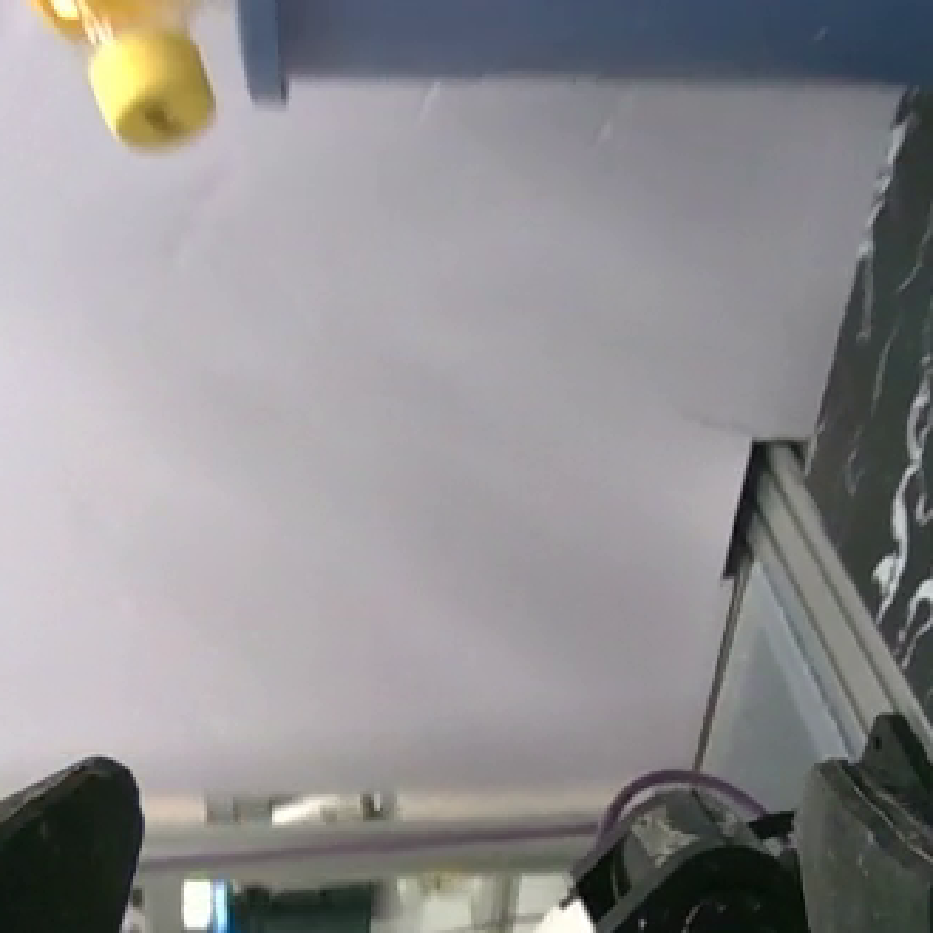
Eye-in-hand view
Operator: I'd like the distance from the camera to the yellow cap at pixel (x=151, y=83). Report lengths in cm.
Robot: 32.9 centimeters.
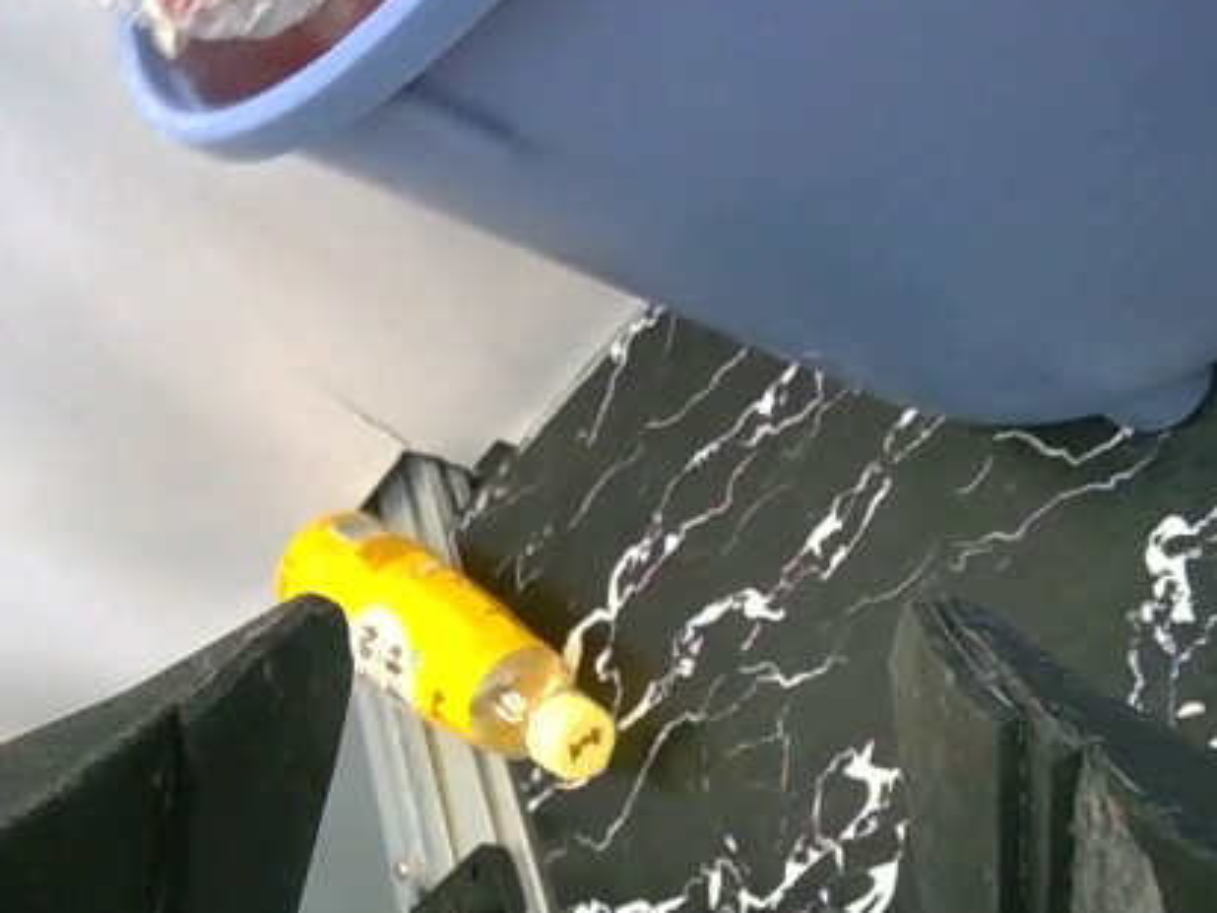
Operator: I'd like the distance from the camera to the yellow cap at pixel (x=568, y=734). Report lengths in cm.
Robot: 49.5 centimeters.
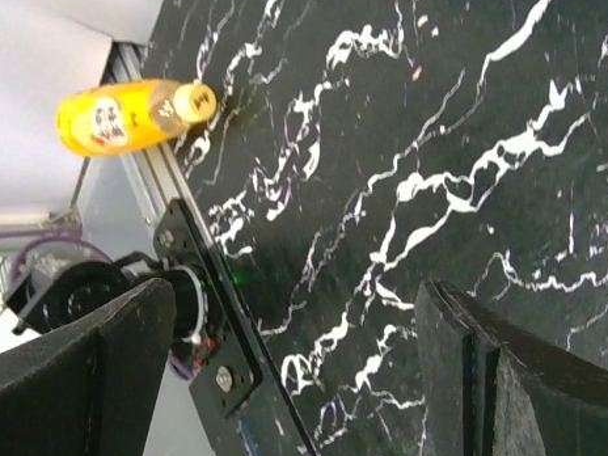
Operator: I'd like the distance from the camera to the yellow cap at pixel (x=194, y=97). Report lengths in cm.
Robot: 46.2 centimeters.
